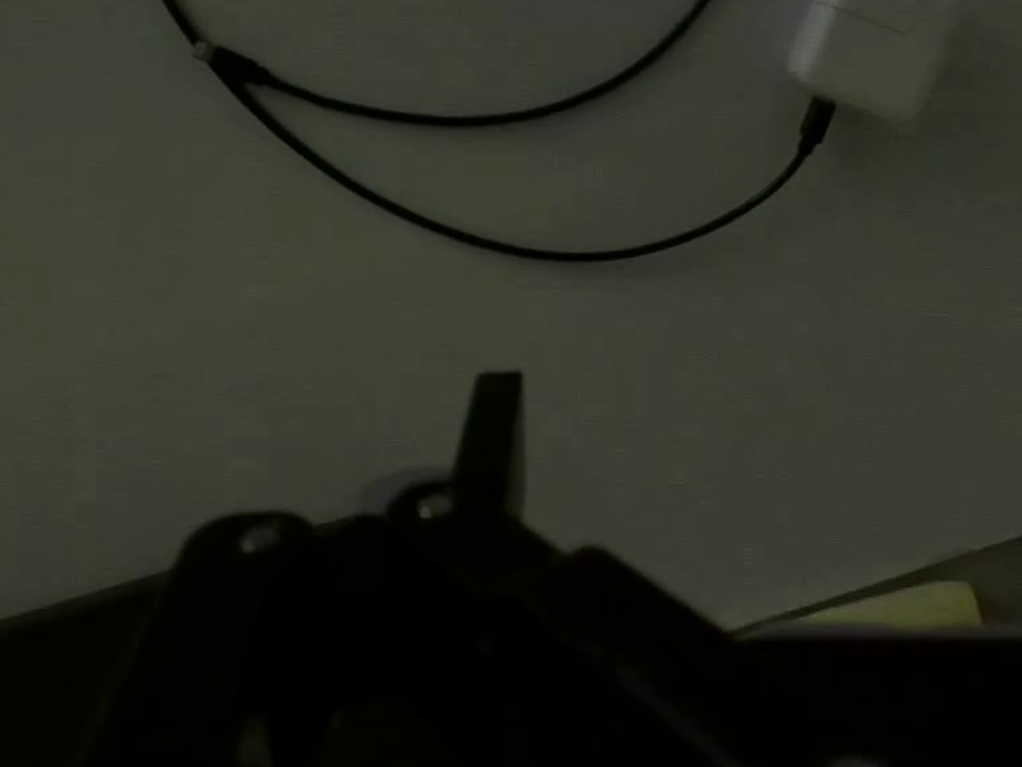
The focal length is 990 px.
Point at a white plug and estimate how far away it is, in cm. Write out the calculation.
Location: (880, 16)
Endpoints: (809, 12), (940, 65)
Apparent size = √((940 - 809)² + (65 - 12)²) = 141 px
True size ≈ 4.7 cm
Distance = focal length × true size / apparent size = 990 × 4.7 / 141 = 33.0 cm
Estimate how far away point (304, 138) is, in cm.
36.5
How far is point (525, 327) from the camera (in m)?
0.392
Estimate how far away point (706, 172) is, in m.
0.373
